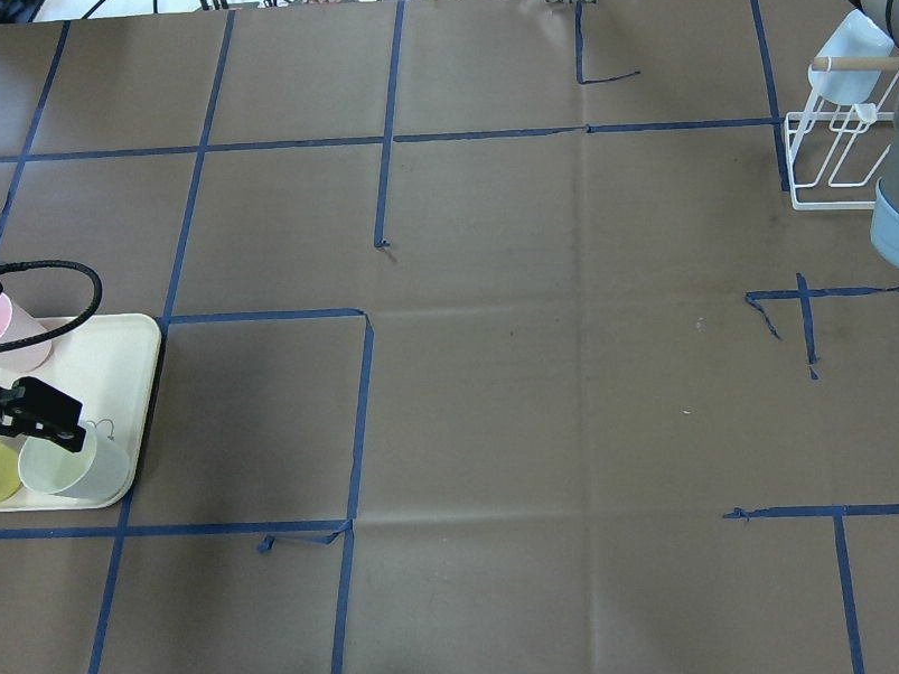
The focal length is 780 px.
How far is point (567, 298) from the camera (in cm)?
89.0
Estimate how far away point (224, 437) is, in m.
0.842
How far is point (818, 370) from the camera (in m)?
0.837
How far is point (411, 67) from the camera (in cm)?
104.1
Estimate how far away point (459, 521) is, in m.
0.797
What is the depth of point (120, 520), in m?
0.807
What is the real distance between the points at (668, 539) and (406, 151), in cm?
56.6
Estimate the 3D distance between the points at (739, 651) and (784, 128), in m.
0.595
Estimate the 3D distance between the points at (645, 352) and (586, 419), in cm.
10.0
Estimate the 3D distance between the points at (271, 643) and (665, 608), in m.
0.380
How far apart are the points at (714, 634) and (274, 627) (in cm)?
42.4
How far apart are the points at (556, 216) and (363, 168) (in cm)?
25.5
